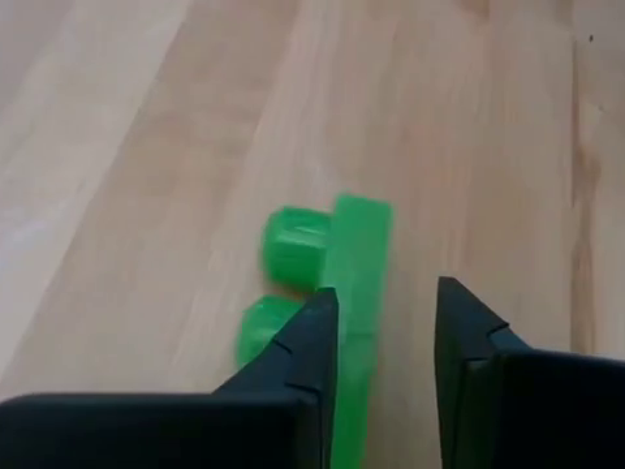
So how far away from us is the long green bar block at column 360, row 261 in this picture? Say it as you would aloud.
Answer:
Thirteen centimetres
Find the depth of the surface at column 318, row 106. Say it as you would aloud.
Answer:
Seventeen centimetres
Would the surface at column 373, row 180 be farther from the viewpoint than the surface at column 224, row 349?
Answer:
Yes
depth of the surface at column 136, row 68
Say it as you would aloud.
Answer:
Sixteen centimetres
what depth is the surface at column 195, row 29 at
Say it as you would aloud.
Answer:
Seventeen centimetres
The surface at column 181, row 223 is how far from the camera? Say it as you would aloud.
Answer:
Fourteen centimetres
